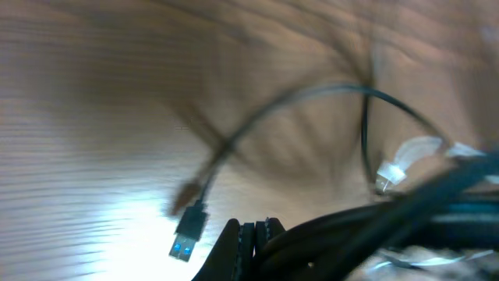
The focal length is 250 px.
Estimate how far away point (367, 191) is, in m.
0.237
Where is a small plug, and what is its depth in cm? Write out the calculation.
Position in the image: (189, 229)
Edge pixels: (178, 259), (200, 202)
Apparent size = sqrt((200 - 178)^2 + (259 - 202)^2) = 61 px
Physical size ≈ 3.9 cm
Distance = focal length * physical size / apparent size = 250 * 3.9 / 61 = 16.0 cm
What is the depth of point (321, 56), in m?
0.202
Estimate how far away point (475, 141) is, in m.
0.304
